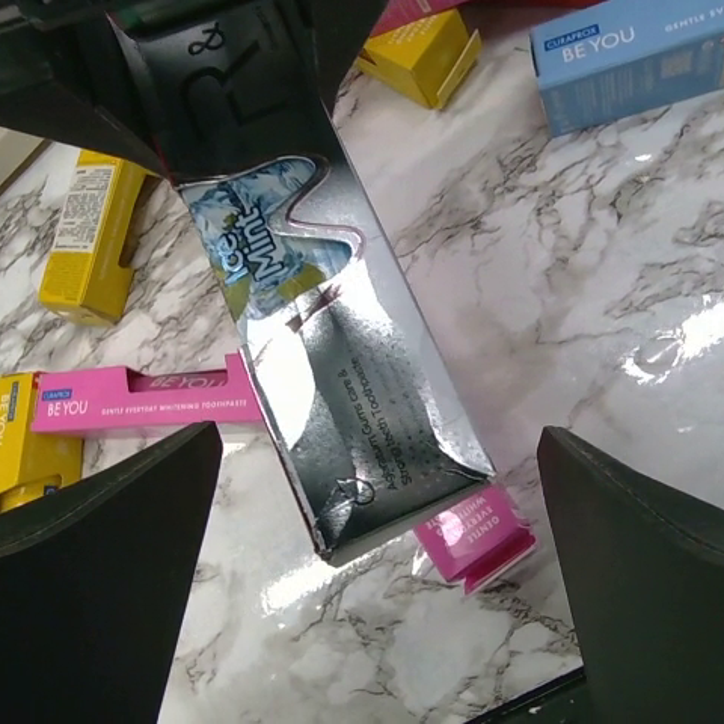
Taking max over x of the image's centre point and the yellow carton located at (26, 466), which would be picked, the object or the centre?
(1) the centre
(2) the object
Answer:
(1)
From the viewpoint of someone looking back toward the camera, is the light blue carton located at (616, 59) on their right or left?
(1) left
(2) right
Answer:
(1)
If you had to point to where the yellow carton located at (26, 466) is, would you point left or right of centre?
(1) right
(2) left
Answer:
(2)
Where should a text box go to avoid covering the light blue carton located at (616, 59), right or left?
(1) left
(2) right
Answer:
(1)
